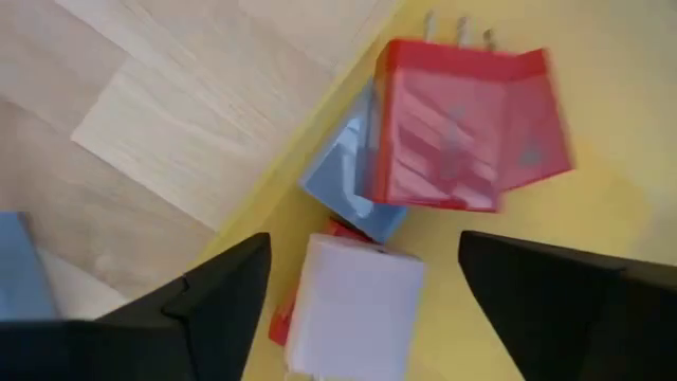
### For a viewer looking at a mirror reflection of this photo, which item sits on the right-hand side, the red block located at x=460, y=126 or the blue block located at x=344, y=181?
the blue block

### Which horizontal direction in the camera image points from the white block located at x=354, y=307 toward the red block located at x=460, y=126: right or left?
right

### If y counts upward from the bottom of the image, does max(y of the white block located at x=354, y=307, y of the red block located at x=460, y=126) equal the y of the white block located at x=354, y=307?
no

